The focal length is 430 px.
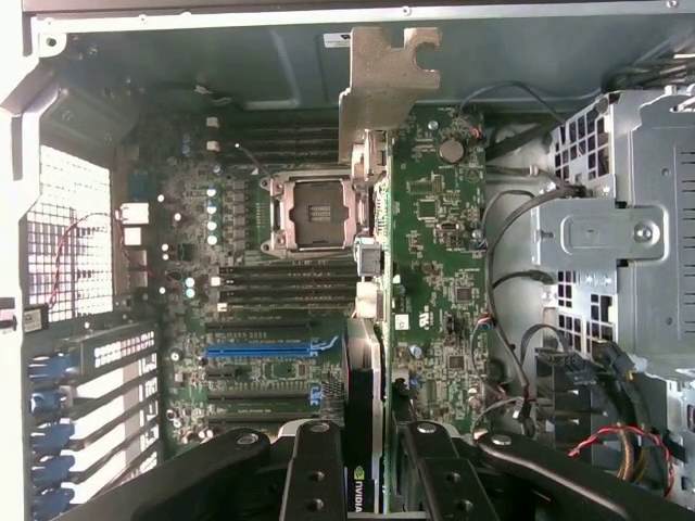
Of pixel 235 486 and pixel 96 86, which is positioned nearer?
pixel 235 486

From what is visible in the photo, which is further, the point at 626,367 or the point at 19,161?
the point at 626,367

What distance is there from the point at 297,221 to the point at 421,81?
0.852 feet

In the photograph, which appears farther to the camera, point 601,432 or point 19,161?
point 601,432

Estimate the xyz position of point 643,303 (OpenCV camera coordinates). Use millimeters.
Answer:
(201, 26, 286)

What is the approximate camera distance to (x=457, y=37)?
24.8cm

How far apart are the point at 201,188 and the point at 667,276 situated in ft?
1.188

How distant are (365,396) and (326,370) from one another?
0.813 feet

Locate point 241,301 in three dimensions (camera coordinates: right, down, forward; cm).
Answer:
(-8.9, 3.0, 36.3)

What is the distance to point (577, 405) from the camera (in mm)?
292

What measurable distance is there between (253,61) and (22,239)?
6.96 inches

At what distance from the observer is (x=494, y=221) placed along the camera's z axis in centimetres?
37.4

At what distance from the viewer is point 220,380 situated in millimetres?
370

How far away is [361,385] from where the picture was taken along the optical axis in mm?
129

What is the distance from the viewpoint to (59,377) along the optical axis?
256 millimetres

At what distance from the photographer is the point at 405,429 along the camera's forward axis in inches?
4.27

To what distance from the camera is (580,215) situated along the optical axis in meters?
0.287

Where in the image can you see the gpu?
(388, 93)
